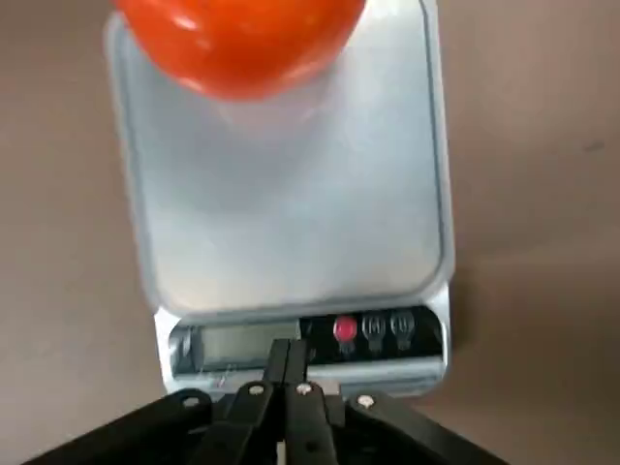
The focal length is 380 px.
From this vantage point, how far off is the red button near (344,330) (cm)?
Around 19.1 cm.

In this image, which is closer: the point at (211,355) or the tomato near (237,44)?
It looks like the tomato near (237,44) is nearer.

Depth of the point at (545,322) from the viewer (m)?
I'd say 0.210 m.

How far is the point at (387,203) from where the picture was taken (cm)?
Close to 16.9 cm.

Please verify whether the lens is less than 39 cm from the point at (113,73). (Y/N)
Y

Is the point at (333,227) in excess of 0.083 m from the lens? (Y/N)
Y

